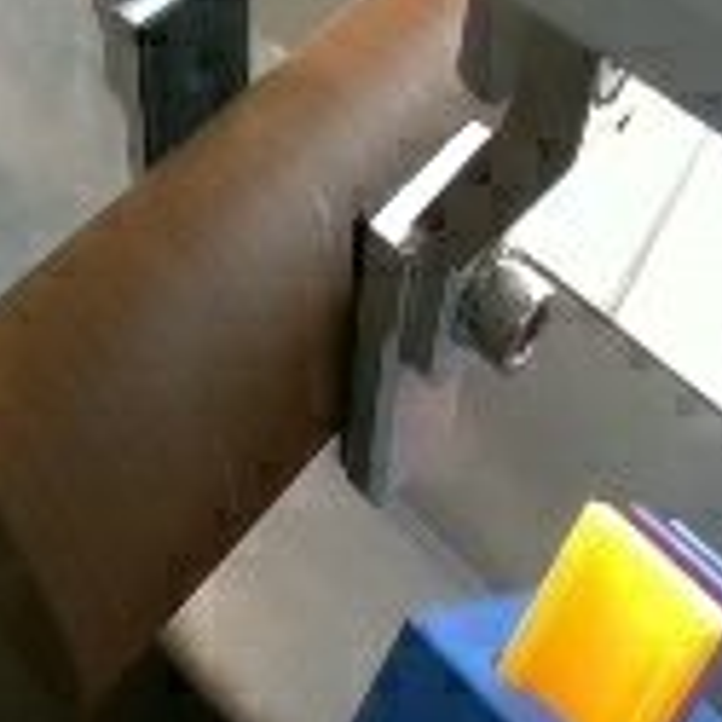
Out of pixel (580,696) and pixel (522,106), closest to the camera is pixel (522,106).
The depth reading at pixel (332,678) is thirty-five centimetres.
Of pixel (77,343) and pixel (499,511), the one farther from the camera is pixel (499,511).
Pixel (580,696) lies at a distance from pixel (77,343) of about twenty-four centimetres.
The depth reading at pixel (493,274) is twelve centimetres.
